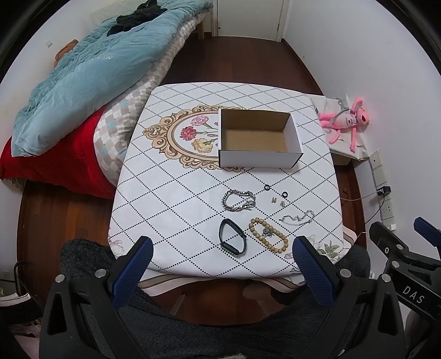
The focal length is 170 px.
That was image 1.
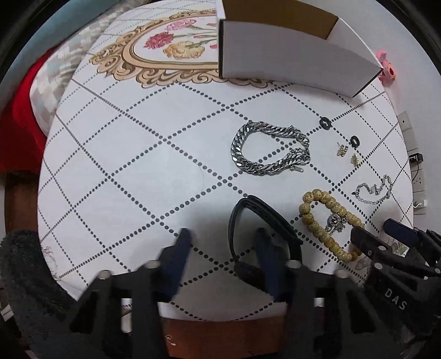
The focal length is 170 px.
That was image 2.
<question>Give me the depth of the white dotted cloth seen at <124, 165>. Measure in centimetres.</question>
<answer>13.1</answer>
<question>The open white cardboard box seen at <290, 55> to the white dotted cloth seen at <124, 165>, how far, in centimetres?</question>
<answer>18.6</answer>
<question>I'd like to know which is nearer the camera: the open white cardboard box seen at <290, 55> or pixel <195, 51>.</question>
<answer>open white cardboard box seen at <290, 55></answer>
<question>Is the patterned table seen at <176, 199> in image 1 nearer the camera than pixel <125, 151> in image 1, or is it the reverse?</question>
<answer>patterned table seen at <176, 199> in image 1</answer>
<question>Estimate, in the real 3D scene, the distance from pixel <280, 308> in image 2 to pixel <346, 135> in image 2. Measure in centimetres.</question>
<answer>18.7</answer>
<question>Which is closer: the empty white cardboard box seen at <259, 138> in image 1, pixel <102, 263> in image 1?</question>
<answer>pixel <102, 263> in image 1</answer>
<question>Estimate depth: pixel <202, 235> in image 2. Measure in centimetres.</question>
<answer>12.5</answer>
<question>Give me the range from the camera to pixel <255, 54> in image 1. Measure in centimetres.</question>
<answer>137.7</answer>
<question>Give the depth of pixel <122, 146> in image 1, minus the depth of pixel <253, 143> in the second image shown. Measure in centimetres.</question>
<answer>29.6</answer>
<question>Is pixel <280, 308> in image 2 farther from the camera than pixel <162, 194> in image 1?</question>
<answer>No.</answer>
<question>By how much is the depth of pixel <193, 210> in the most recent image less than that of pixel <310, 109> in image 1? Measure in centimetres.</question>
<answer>33.3</answer>
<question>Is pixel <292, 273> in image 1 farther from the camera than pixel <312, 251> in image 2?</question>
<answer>Yes.</answer>
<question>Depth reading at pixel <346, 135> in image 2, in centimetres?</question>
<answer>14.0</answer>
